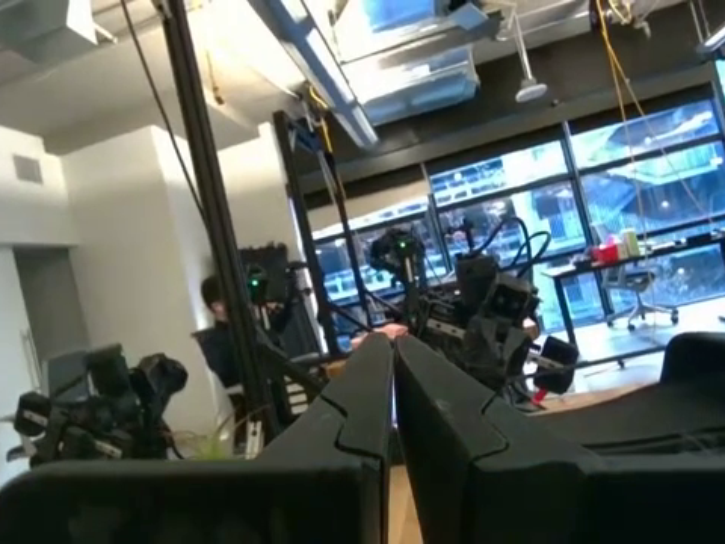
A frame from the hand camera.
How far does the camera sit from the spot at (449,198)? Round it. Tell me briefly. Answer: Somewhere near 13 ft.
How far does the camera sit from the spot at (396,86)? Round it. Tell me briefly. Answer: Somewhere near 11 ft.
How far does the camera sit from the spot at (635,189)? Round it. Tell me briefly. Answer: Somewhere near 13 ft.
How far does the camera sit from the spot at (443,174)? Round it. Tell me briefly. Answer: Somewhere near 13 ft.
How far does the camera sit from the spot at (404,203)? Round it. Tell me briefly. Answer: Somewhere near 13 ft.
How far does the camera sit from the spot at (262,157)? Round it. Tell me briefly. Answer: Somewhere near 12 ft.
Using depth, how far is the spot at (404,203) from the spot at (505,105)? Round it. Tell me briefly. Answer: 4 ft or so.
